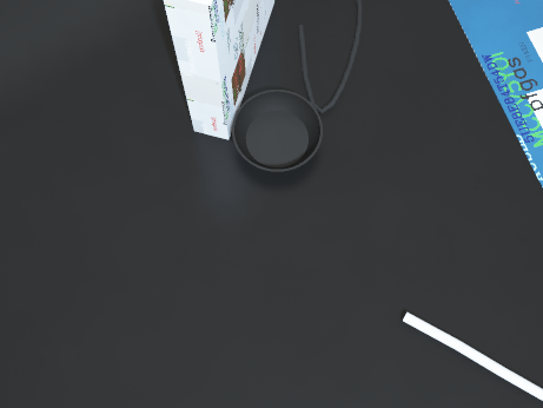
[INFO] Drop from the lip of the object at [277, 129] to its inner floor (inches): 0.6 in
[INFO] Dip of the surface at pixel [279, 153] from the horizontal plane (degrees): 0 deg
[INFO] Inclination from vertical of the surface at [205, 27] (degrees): 0 deg
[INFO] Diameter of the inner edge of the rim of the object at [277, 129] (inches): 2.3 in
